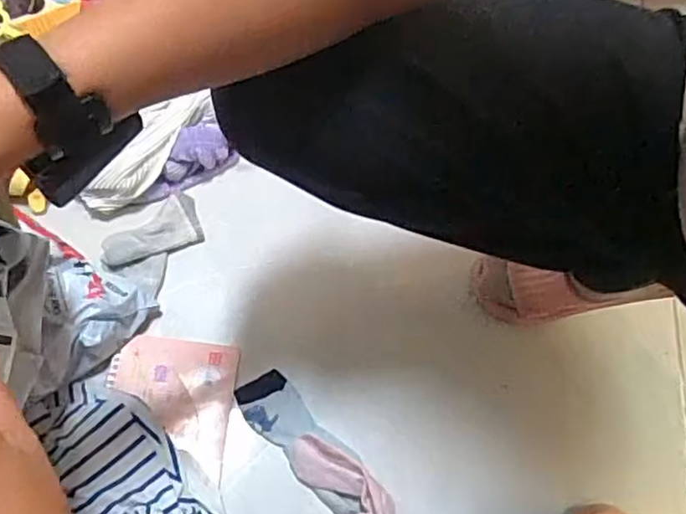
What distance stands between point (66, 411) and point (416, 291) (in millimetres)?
400

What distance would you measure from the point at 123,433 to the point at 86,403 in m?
0.054

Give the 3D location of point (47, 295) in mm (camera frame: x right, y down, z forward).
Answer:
(-291, 38, 615)

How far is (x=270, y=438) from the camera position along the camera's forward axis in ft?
2.145

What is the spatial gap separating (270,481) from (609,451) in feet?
1.129

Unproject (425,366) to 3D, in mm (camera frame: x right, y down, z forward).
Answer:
(88, 118, 714)

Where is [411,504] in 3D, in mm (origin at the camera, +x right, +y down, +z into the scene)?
(66, 244, 650)

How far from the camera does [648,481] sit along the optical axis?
67.3cm

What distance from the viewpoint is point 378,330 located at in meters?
0.733

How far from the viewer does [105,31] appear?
30.6 cm

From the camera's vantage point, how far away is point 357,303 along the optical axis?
29.45 inches

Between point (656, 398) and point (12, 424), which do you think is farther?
point (656, 398)

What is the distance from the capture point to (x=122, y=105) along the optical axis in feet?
1.055

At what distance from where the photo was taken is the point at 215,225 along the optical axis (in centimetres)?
75.6

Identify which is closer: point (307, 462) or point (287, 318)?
point (307, 462)

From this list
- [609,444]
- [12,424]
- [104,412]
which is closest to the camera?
[12,424]

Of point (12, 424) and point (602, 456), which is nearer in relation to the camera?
point (12, 424)

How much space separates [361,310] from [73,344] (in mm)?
313

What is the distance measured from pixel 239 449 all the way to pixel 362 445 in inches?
4.93

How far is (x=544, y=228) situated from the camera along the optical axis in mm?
533

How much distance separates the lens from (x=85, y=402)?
24.99 inches

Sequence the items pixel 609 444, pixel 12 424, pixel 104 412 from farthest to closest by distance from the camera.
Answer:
1. pixel 609 444
2. pixel 104 412
3. pixel 12 424

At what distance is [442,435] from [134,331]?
340 millimetres
